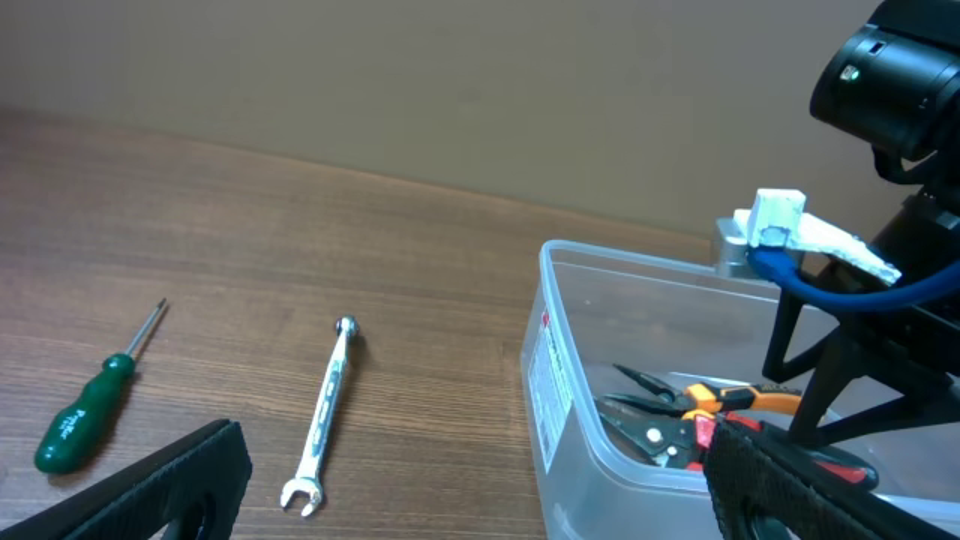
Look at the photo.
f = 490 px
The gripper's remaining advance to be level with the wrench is 4.1 inches.
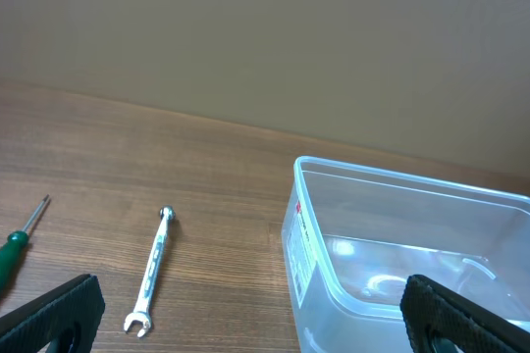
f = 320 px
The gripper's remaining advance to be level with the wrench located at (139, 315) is 4.1 inches.
